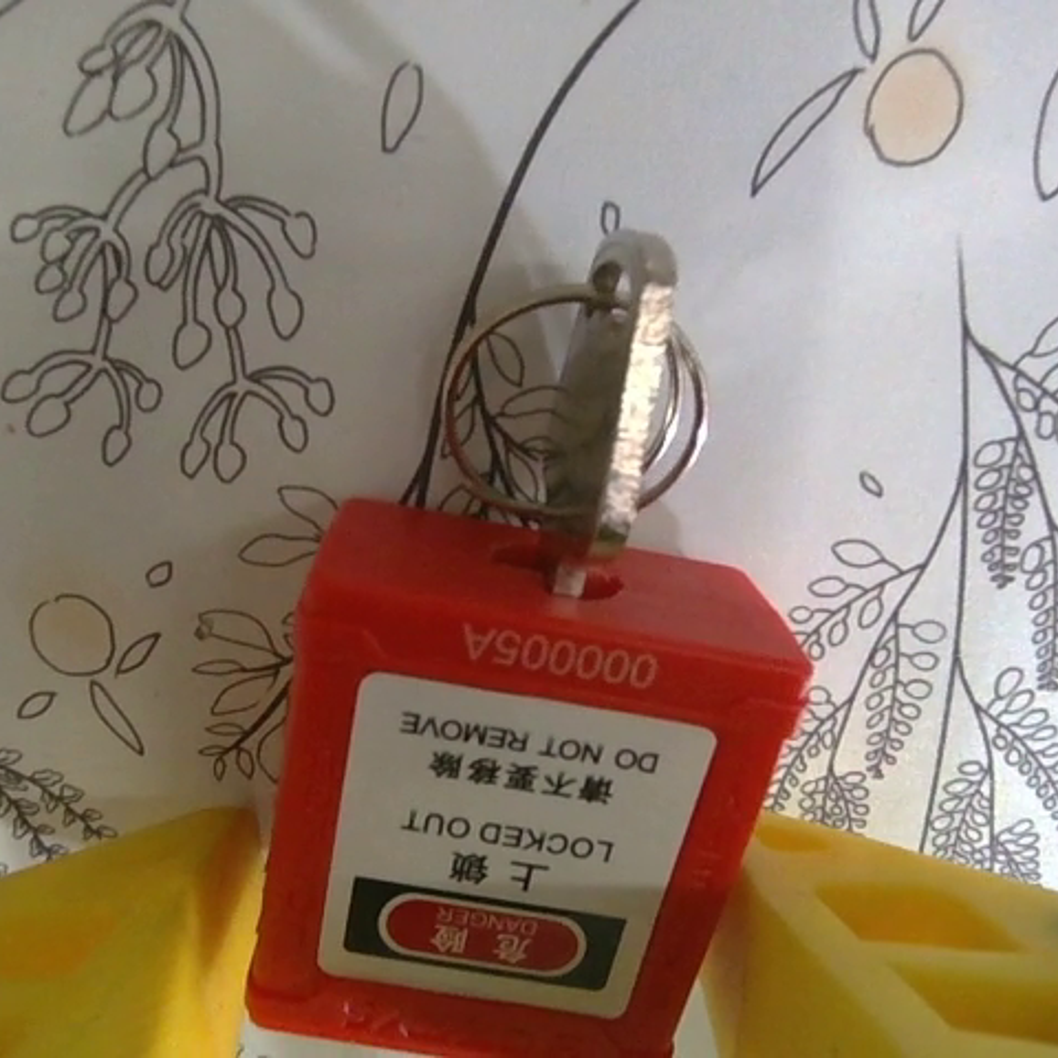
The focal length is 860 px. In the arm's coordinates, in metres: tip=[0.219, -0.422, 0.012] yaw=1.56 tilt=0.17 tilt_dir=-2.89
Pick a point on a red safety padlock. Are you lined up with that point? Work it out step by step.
Red safety padlock: at (538, 721)
Spot straight below the gripper: (467, 844)
Error right in the picture ~ 0.007 m
Error up in the picture ~ 0.026 m
Picture right, in the arm's axes = (cos(yaw), sin(yaw)) = (cos(1.56), sin(1.56)) = (0.011, 1.000)
Picture up, in the arm's axes = (-sin(yaw), cos(yaw)) = (-1.000, 0.011)
Move = error right * picture right + error up * picture up = 0.007 * (0.011, 1.000) + 0.026 * (-1.000, 0.011) = (-0.026, 0.007) m
Goal = tip + move = (0.219, -0.422) + (-0.026, 0.007) = (0.193, -0.415) m
Distance to move = sqrt((-0.026)**2 + 0.007**2) = 0.027 m
Lined up (within 0.02 m)? 0.027 >= 0.02, so no
